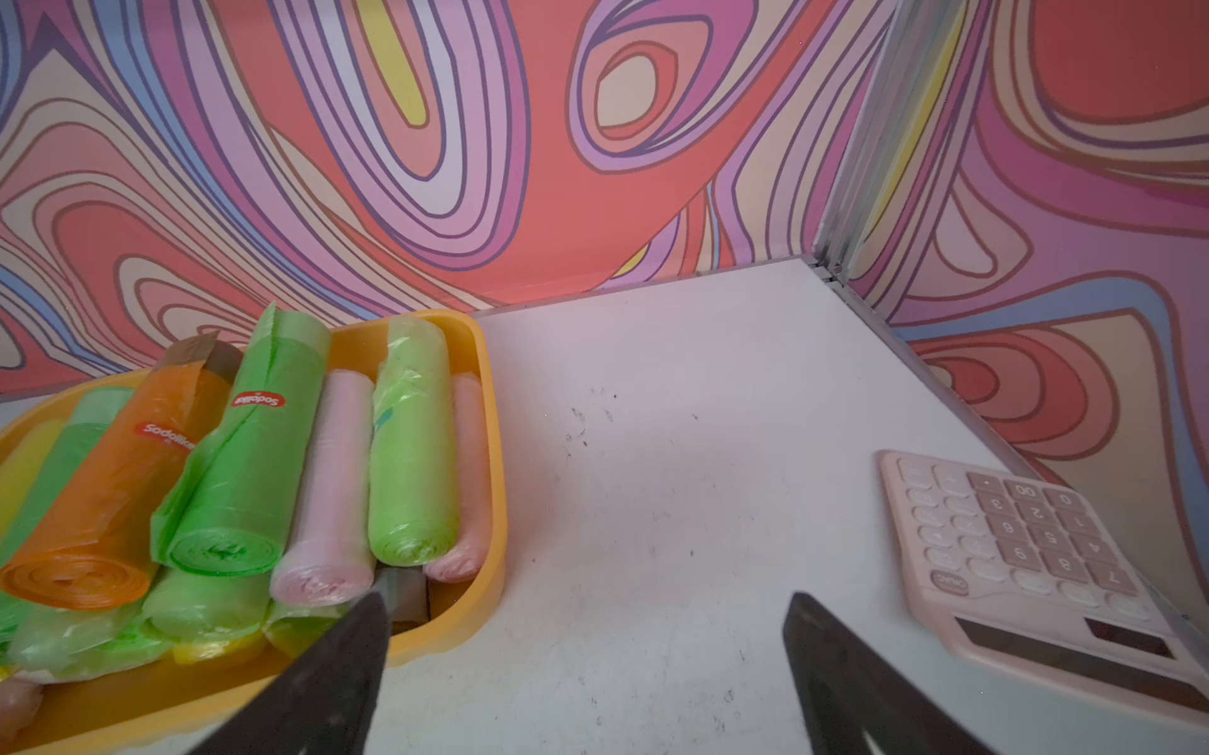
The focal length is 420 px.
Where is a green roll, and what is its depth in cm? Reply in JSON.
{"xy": [220, 523], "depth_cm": 19.4}
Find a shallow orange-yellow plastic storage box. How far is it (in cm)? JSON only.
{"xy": [182, 687], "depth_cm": 25.6}
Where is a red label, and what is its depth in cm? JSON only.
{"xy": [258, 397], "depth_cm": 23.3}
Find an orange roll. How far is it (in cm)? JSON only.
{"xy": [82, 564], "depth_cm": 18.1}
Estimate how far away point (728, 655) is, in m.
0.25
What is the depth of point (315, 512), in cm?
22.7
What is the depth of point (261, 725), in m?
0.06
